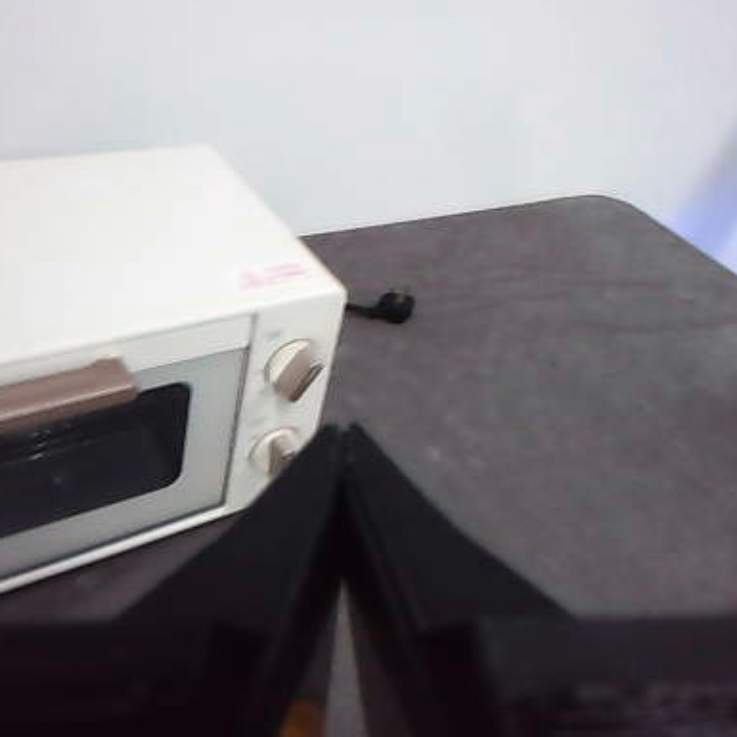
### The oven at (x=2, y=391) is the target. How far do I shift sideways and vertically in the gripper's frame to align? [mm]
left: 167 millimeters, down: 131 millimeters

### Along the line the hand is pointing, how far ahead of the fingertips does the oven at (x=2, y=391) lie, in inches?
10.9 inches

